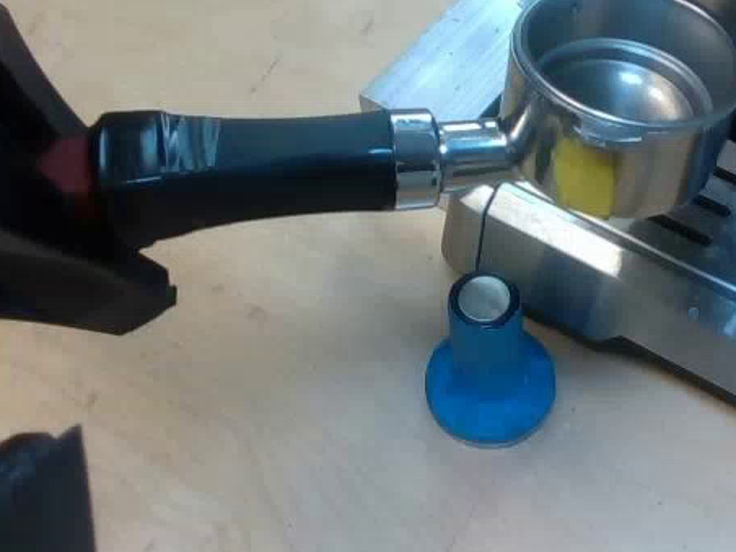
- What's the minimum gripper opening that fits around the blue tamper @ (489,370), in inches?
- 1.9 in
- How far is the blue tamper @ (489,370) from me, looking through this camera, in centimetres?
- 35.3 cm
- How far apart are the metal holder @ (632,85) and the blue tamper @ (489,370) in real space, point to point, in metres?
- 0.125 m
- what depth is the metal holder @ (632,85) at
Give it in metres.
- 0.274 m
